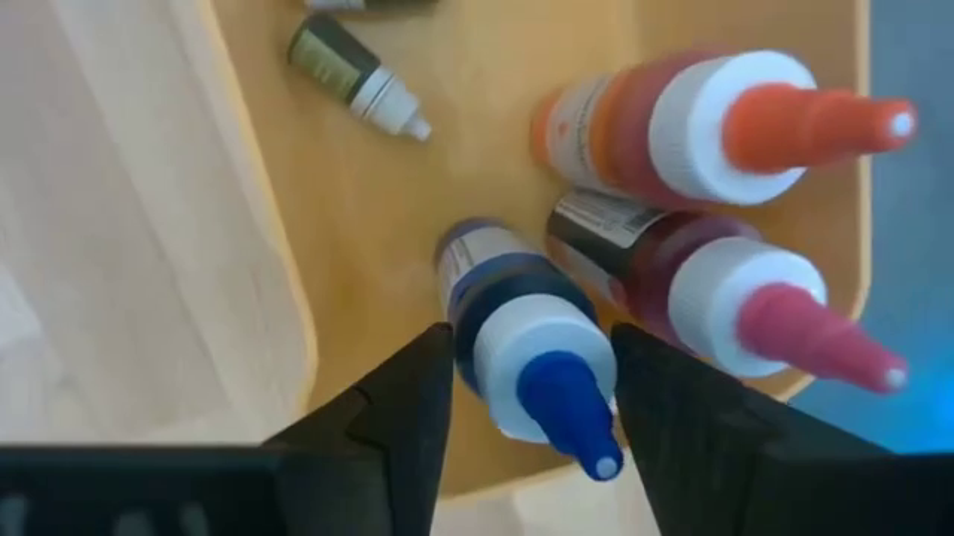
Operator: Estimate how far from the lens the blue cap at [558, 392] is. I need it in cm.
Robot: 8.3
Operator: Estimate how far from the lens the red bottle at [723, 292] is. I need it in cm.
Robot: 9.8
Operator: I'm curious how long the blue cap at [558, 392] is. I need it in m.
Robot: 0.023
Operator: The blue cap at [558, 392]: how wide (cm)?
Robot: 1.1
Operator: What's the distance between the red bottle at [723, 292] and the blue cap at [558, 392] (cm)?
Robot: 4.3
